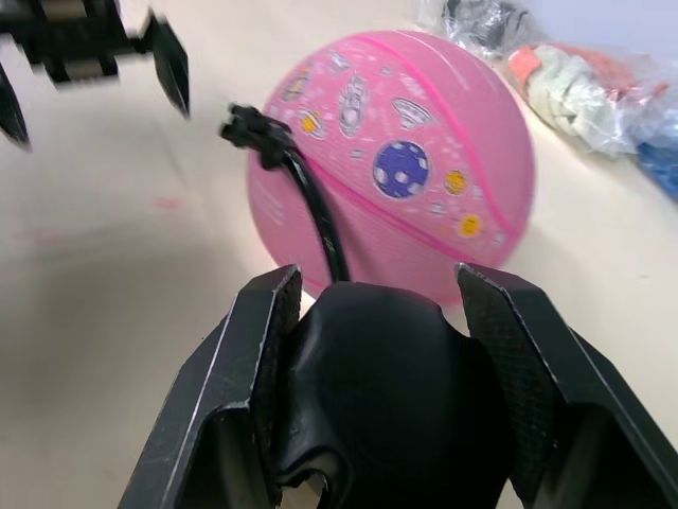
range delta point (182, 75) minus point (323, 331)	172 millimeters
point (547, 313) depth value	68 millimeters
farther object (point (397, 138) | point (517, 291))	point (397, 138)
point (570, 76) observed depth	521 millimeters
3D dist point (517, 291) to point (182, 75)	239 millimeters
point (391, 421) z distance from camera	64 millimeters
